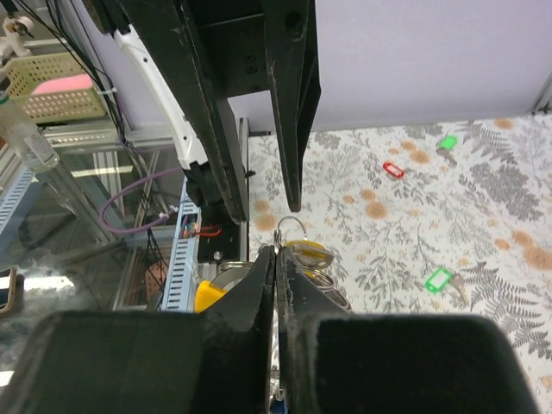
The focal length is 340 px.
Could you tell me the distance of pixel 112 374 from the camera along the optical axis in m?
0.031

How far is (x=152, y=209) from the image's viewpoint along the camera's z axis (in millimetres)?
654

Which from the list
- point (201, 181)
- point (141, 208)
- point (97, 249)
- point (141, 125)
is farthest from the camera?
point (141, 125)

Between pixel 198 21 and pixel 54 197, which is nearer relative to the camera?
pixel 198 21

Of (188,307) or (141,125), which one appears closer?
(188,307)

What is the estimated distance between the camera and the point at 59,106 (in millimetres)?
830

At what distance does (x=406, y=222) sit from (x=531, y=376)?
0.273m

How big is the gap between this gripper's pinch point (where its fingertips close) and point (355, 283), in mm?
405

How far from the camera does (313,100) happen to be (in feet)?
0.596

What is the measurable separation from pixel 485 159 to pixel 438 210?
18.6cm

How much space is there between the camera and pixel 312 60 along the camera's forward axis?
0.160 m

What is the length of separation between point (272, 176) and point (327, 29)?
314 mm

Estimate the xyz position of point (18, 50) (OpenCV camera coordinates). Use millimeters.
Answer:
(-857, -528, 1099)

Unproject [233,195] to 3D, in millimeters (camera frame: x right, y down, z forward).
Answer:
(-21, -7, 157)

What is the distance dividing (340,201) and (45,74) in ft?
3.156

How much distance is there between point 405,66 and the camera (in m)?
0.738

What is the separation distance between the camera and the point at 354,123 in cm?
84.9

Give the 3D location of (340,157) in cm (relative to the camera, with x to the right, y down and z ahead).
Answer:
(12.9, -11.3, 71.4)

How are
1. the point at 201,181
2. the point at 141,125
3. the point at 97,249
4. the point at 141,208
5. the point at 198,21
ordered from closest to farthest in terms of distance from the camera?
1. the point at 198,21
2. the point at 201,181
3. the point at 97,249
4. the point at 141,208
5. the point at 141,125

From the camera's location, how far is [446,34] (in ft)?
2.258

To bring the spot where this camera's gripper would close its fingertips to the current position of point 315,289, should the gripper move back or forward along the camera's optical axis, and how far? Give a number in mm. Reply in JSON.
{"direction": "back", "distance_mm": 54}

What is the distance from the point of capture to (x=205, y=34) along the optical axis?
153 mm

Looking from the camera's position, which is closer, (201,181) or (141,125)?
(201,181)

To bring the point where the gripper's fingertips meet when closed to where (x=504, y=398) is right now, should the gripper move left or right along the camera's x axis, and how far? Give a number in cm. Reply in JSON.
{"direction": "right", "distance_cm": 2.0}

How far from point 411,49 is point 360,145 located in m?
0.226

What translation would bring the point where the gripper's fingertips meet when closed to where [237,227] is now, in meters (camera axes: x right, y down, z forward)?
(-0.072, 0.010, 0.445)

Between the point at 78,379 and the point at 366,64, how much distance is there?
0.804 metres
